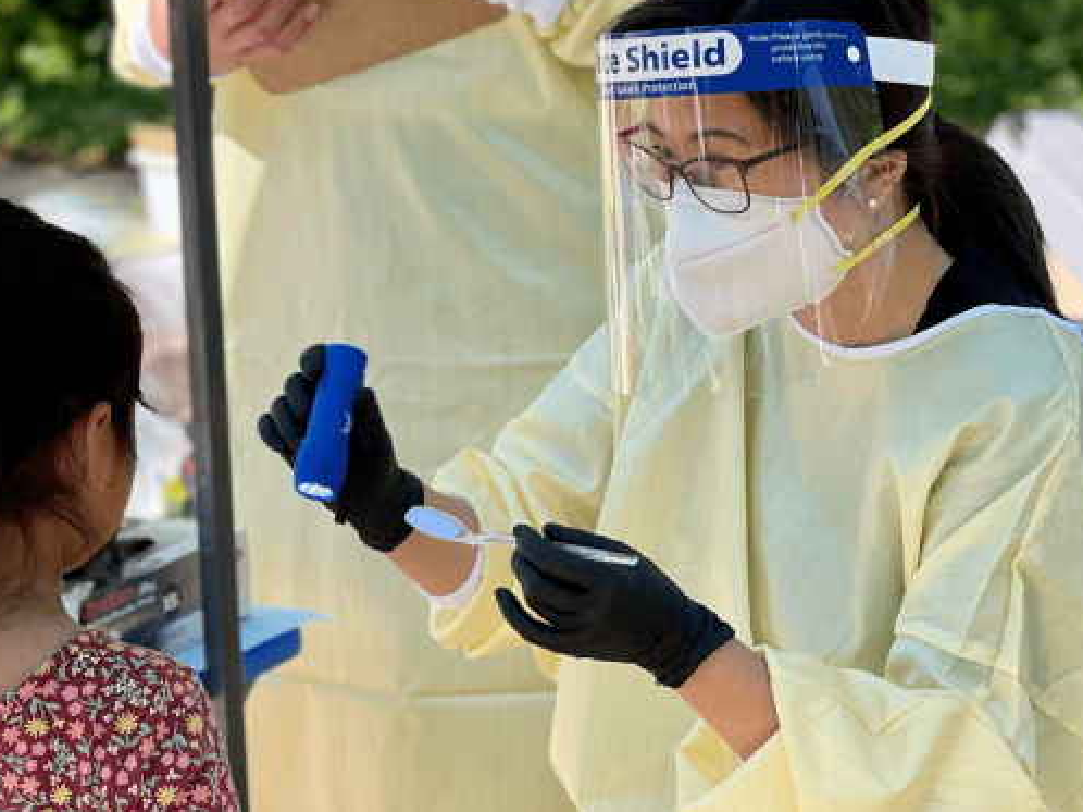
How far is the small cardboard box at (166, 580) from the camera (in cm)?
188.2
